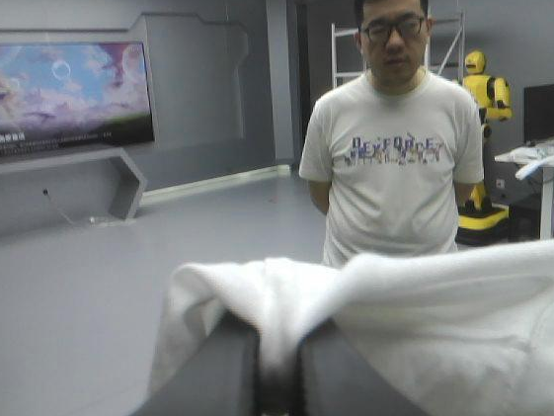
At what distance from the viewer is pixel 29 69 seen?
10.880 ft

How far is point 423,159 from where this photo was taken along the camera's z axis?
1.066 m

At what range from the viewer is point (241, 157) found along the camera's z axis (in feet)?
14.422

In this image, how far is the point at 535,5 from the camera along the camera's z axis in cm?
294.2

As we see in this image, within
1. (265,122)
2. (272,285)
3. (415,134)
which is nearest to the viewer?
(272,285)

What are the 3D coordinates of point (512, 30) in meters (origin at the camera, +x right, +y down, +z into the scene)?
(1.476, -1.120, 3.062)

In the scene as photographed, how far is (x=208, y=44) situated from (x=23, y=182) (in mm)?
1771

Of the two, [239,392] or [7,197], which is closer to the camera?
[239,392]

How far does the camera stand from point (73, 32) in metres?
3.422

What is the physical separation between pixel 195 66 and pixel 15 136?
56.56 inches

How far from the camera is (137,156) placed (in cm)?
387.3

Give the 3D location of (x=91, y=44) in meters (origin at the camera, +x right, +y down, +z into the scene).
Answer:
(-1.336, -1.176, 3.489)

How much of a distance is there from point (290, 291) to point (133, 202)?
3.828 meters

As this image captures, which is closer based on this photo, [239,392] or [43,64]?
[239,392]

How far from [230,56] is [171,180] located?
3.822 feet

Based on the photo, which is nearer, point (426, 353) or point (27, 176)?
point (426, 353)

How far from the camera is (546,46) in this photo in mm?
2944

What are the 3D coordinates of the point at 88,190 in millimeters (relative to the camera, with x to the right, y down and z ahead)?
(-1451, -138, 3765)

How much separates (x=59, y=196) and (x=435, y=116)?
3.272 metres

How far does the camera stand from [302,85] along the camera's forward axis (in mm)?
4478

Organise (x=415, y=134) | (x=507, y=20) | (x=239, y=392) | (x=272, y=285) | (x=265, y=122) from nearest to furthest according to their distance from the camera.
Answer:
(x=239, y=392) < (x=272, y=285) < (x=415, y=134) < (x=507, y=20) < (x=265, y=122)

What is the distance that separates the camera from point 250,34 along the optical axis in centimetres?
415.2

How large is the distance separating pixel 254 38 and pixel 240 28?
0.151m
